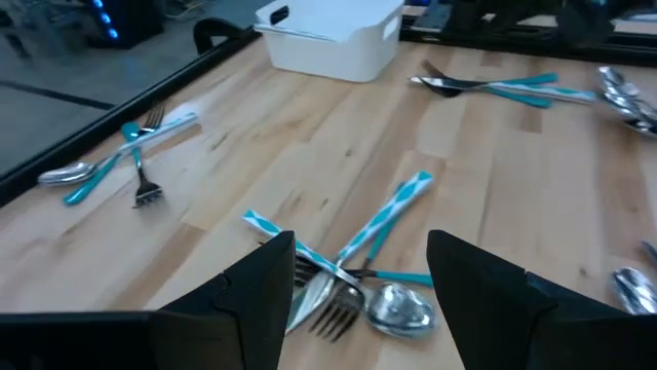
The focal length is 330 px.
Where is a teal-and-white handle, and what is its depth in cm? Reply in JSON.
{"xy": [414, 188], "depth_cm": 30.5}
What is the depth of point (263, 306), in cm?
7.2
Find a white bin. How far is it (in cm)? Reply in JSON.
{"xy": [334, 40], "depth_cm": 45.0}
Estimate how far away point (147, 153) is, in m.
0.40
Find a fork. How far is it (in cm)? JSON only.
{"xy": [149, 191], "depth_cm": 34.1}
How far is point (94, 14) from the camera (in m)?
2.87
